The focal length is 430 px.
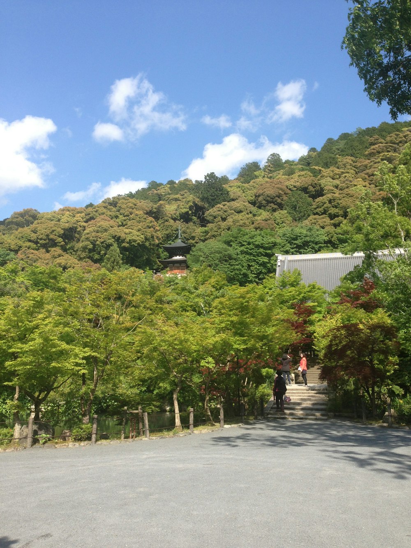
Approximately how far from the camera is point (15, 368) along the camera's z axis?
11117mm

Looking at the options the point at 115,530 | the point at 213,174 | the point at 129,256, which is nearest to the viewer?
the point at 115,530

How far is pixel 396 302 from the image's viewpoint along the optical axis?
11.9 m

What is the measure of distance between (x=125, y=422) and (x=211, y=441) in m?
2.94

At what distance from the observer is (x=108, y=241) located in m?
40.3

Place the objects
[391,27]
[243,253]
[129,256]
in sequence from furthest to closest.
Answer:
[129,256] > [243,253] > [391,27]

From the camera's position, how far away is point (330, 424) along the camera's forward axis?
11.9 m

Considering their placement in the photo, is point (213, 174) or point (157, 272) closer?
point (157, 272)

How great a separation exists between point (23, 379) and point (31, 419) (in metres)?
1.05

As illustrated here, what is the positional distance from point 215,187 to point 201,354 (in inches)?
1851

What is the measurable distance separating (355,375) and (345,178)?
134ft

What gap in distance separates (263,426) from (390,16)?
1034cm

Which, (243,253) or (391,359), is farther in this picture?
(243,253)

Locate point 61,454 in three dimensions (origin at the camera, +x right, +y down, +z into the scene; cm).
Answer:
(-325, 405, 962)

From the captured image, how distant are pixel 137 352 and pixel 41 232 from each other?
3399 cm

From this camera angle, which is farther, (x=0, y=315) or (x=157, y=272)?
(x=157, y=272)

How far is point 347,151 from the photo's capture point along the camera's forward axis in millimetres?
60031

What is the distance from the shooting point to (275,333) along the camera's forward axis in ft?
43.0

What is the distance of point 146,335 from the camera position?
12.1 meters

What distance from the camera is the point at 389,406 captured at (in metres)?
11.1

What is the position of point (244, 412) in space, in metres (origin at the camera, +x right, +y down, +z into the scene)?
(1.31, 4.61, 14.28)

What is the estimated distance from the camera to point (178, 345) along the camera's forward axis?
1177cm

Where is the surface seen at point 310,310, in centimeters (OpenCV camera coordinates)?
(472, 163, 1923)
